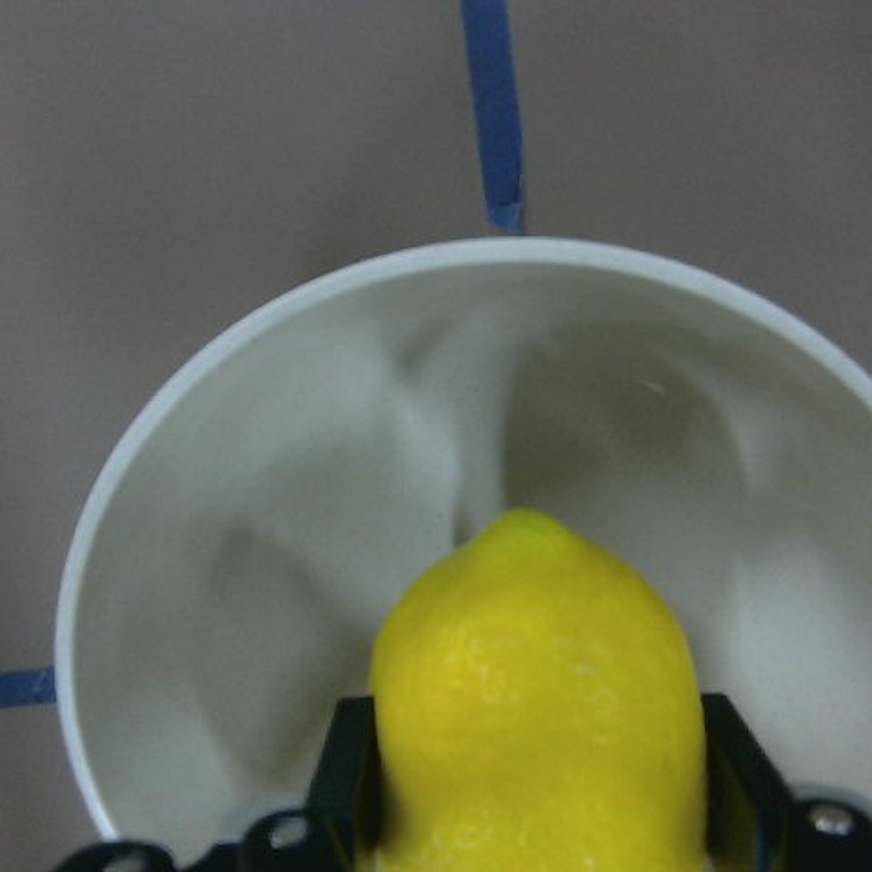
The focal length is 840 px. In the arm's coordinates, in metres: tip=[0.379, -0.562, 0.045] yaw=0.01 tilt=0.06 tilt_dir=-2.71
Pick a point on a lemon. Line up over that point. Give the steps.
Lemon: pixel (529, 698)
Where the gripper would land: (530, 740)
Offset right in the picture ~ -0.001 m
Offset up in the picture ~ 0.021 m
Picture right, in the arm's axes = (cos(yaw), sin(yaw)) = (cos(0.01), sin(0.01)) = (1.000, 0.010)
Picture up, in the arm's axes = (-sin(yaw), cos(yaw)) = (-0.010, 1.000)
Move = offset right * picture right + offset up * picture up = -0.001 * (1.000, 0.010) + 0.021 * (-0.010, 1.000) = (-0.001, 0.021) m
Goal = tip + move = (0.379, -0.562) + (-0.001, 0.021) = (0.378, -0.541) m
Distance to move = sqrt((-0.001)**2 + 0.021**2) = 0.021 m
Lined up to begin with (within 0.02 m)? 0.021 >= 0.02, so no
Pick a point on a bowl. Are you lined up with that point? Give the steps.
Bowl: pixel (264, 527)
Where the gripper would land: (530, 740)
Offset right in the picture ~ -0.057 m
Offset up in the picture ~ 0.036 m
Picture right, in the arm's axes = (cos(yaw), sin(yaw)) = (cos(0.01), sin(0.01)) = (1.000, 0.010)
Picture up, in the arm's axes = (-sin(yaw), cos(yaw)) = (-0.010, 1.000)
Move = offset right * picture right + offset up * picture up = -0.057 * (1.000, 0.010) + 0.036 * (-0.010, 1.000) = (-0.057, 0.035) m
Goal = tip + move = (0.379, -0.562) + (-0.057, 0.035) = (0.322, -0.527) m
Distance to move = sqrt((-0.057)**2 + 0.035**2) = 0.067 m
Lined up (within 0.02 m)? 0.067 >= 0.02, so no
